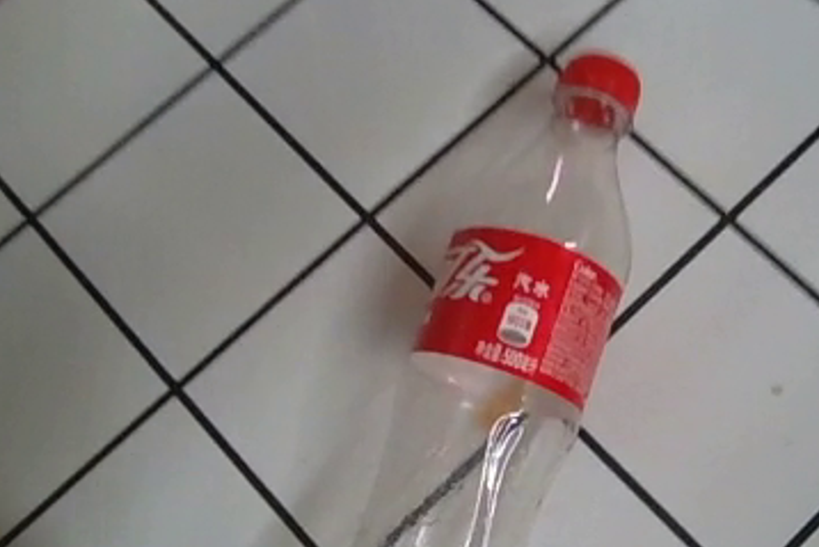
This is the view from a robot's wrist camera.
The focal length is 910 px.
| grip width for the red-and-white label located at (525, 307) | 5.8cm |
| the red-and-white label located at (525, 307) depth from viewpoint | 28.1cm |
